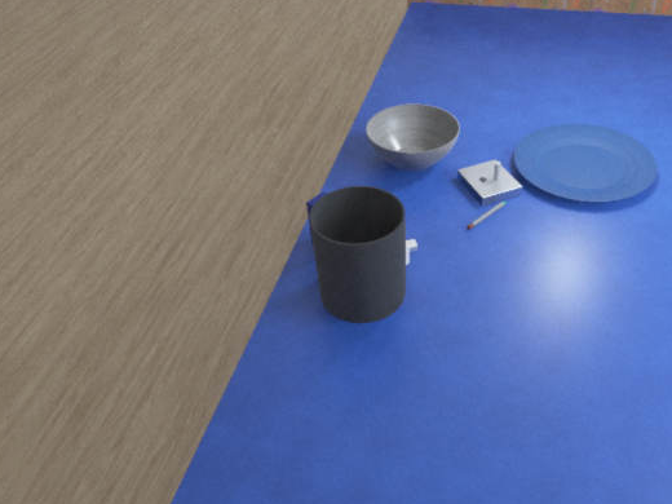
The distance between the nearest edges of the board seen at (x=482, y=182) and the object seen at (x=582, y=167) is 2.0 centimetres.
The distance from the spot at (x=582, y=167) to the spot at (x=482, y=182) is 20.6 centimetres.
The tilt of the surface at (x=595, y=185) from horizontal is 6°.
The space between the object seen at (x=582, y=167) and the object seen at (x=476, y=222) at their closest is 6.2 centimetres.
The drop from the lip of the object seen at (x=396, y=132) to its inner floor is 6.9 centimetres.
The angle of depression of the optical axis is 41°.
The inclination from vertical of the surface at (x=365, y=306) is 1°.
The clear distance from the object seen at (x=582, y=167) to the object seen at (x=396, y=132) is 11.6 centimetres.
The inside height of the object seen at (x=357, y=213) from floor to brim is 14.9 centimetres.
